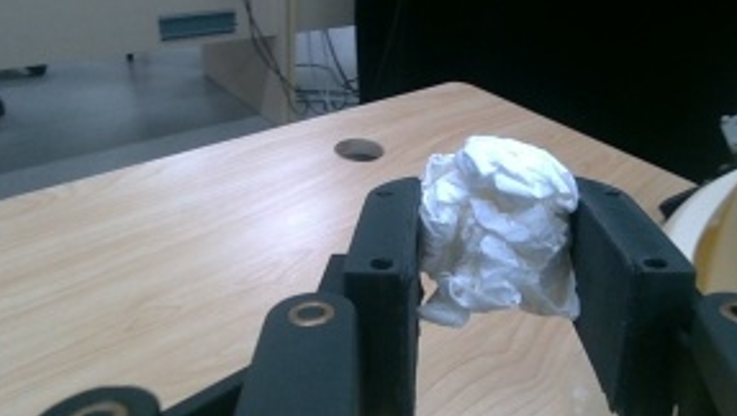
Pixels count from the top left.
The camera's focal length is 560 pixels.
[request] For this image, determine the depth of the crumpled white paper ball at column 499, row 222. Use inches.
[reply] 3.7 in
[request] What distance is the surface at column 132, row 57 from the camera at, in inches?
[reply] 87.4 in
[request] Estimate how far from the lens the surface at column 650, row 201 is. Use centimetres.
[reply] 51.5 cm
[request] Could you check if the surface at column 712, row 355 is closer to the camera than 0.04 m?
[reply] No
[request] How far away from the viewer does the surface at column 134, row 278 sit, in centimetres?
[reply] 38.9 cm
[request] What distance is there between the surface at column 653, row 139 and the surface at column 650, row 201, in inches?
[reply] 23.9 in
